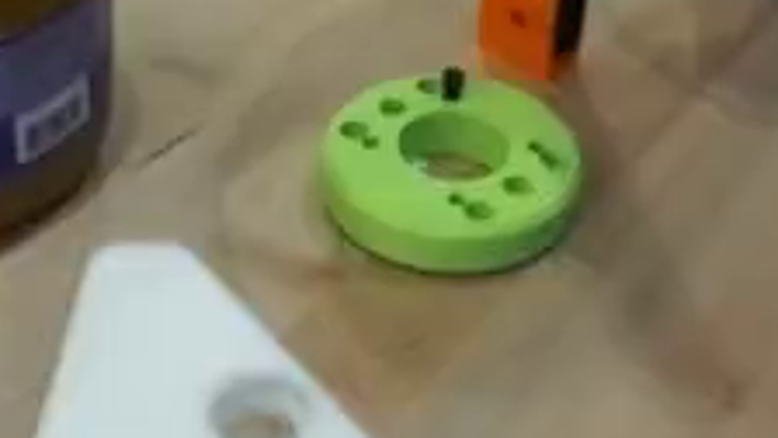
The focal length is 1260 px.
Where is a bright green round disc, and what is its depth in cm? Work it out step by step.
Location: (446, 151)
Endpoints: (321, 173), (581, 173)
Apparent span = 581 - 321 = 260 px
True span ≈ 8.7 cm
Distance = focal length × true span / apparent span = 1260 × 8.7 / 260 = 42.2 cm
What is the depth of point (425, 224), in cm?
39.9
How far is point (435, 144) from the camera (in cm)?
45.1
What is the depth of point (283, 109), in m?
0.477
